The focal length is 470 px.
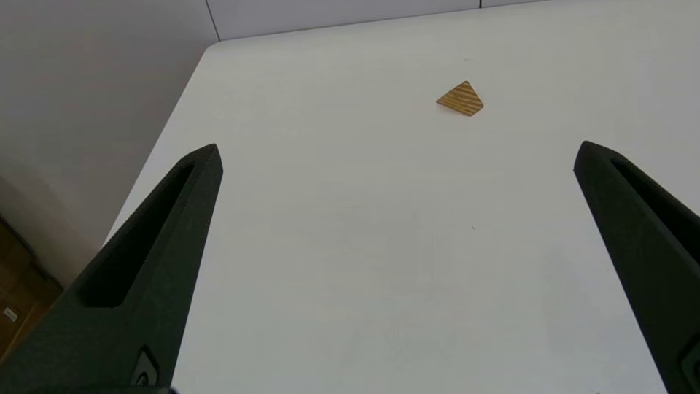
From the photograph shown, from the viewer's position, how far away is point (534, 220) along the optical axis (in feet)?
1.22

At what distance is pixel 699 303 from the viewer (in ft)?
0.25

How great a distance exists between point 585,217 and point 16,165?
1.06m

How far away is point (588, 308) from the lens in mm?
309

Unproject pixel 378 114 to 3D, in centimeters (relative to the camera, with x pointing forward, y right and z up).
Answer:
(51.4, 3.1, 9.1)

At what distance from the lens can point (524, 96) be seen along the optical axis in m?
0.50

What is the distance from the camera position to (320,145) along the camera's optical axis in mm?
487

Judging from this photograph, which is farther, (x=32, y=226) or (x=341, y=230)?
(x=32, y=226)

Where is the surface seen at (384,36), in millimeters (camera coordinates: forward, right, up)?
(659, 50, 229)

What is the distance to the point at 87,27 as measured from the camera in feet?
2.35

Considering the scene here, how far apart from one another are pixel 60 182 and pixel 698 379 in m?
1.08

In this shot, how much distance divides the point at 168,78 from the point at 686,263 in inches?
31.89

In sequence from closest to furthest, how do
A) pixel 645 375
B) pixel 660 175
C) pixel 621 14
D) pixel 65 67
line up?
pixel 645 375 < pixel 660 175 < pixel 621 14 < pixel 65 67

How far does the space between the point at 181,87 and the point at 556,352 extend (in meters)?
0.70

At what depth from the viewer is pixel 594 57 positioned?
0.54 meters

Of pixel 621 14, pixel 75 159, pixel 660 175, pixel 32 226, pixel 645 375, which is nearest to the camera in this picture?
pixel 645 375

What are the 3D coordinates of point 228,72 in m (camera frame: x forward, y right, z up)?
(0.641, -0.164, 0.170)

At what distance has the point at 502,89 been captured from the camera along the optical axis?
1.695 feet

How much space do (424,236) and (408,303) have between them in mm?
63

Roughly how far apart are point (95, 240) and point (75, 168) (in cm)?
22.1

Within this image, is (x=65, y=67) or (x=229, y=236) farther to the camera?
(x=65, y=67)

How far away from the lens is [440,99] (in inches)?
20.34

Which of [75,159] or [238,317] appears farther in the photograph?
[75,159]
